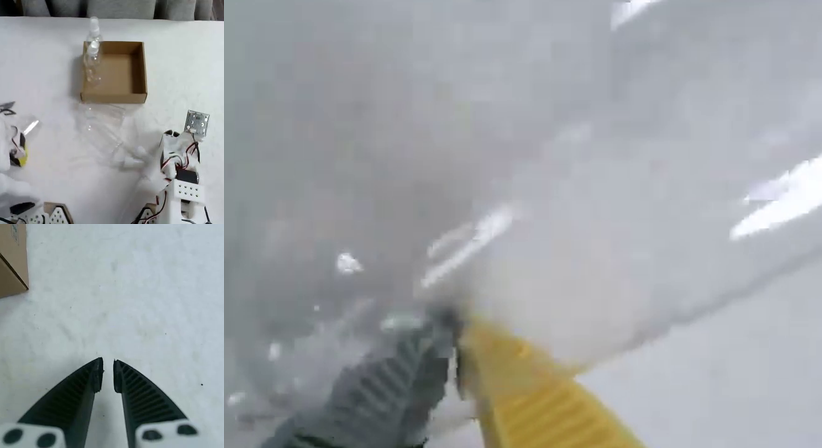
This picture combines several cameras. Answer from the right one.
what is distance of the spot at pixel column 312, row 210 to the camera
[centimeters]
Maybe 9.9 cm.

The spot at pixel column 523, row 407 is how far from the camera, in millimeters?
Around 105 mm.

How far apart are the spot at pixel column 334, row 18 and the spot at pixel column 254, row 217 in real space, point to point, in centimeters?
Approximately 4.0 cm.

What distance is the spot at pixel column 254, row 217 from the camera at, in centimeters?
Roughly 9.8 cm.

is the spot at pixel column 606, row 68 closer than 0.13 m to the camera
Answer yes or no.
Yes.

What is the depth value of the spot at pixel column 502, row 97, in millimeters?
Close to 89 mm.

